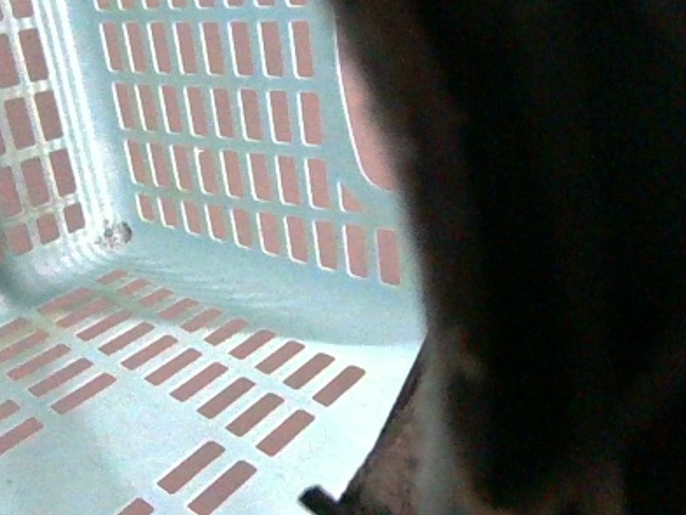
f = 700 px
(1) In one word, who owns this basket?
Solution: Unknown
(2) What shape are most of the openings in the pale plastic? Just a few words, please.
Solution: Rectangles with rounded corners
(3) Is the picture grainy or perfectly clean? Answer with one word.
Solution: Grainy
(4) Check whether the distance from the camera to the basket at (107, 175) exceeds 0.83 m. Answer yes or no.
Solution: No
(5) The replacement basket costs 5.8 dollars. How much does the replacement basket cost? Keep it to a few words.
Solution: 5.8 dollars
